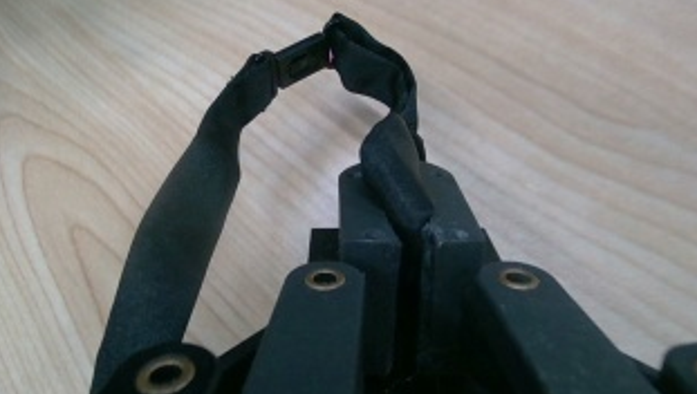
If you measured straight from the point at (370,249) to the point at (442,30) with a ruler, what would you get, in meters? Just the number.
0.11
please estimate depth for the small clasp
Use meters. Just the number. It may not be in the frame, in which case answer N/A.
0.13
